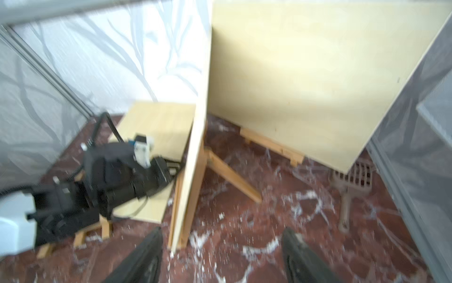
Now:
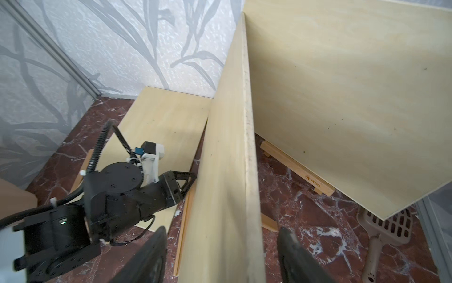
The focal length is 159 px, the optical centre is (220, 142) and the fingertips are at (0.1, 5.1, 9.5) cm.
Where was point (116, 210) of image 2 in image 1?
[113, 179]
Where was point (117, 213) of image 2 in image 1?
[114, 182]
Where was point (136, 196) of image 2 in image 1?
[130, 164]
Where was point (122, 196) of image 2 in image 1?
[117, 163]
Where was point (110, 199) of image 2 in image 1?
[108, 165]
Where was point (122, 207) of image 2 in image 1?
[118, 176]
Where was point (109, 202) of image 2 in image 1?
[106, 169]
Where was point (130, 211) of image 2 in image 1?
[125, 182]
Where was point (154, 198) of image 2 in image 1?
[147, 177]
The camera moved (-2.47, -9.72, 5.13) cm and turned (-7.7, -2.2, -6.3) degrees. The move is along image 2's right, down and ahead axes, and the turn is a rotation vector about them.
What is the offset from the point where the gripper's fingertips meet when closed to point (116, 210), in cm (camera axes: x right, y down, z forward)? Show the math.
In image 1: (113, 179)
Lens distortion: small
Corrected for the turn = (113, 179) rotated by (7.7, 2.2, 6.3) degrees = (121, 145)
Shift in y = 145 - 210 = -65 px
Pixels from centre = 145 - 142 = 3 px
Depth = (focal length * move down - pixels from centre * move ahead) / shift = (159 * (-9.72) - 3 * 5.13) / (-65) = (-1545.48 - 15.39) / (-65) = -1560.87 / (-65) = 24.0 cm
Right of the camera: about -15.8 cm
Down from the camera: about 9.5 cm
Offset = (right, down, depth) - fingertips = (-15.8, 9.5, 24.0) - (0.1, 5.1, 9.5) = (-15.9, 4.4, 14.5) cm
Between the fingers? no
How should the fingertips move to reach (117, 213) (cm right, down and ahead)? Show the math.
In image 1: (114, 182)
Lens distortion: small
Corrected for the turn = (114, 182) rotated by (7.7, 2.2, 6.3) degrees = (122, 148)
Shift in y = 148 - 213 = -65 px
Pixels from centre = 148 - 142 = 6 px
Depth = (focal length * move down - pixels from centre * move ahead) / shift = (159 * (-9.72) - 6 * 5.13) / (-65) = (-1545.48 - 30.78) / (-65) = -1576.26 / (-65) = 24.3 cm
Right of the camera: about -15.8 cm
Down from the camera: about 10.1 cm
Offset = (right, down, depth) - fingertips = (-15.8, 10.1, 24.3) - (0.1, 5.1, 9.5) = (-15.9, 5.0, 14.8) cm
Between the fingers? no
